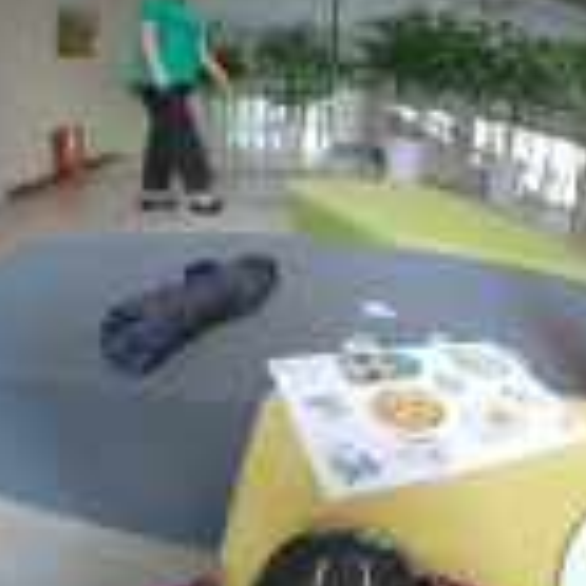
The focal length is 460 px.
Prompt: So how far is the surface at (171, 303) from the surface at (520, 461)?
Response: 33.8 cm

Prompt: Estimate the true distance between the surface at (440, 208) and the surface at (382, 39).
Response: 295.8 cm

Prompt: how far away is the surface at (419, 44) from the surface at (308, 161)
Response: 195.0 cm

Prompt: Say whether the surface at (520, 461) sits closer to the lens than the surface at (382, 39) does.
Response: yes

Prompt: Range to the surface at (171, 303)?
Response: 44.3 cm

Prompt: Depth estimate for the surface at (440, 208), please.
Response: 113.1 cm

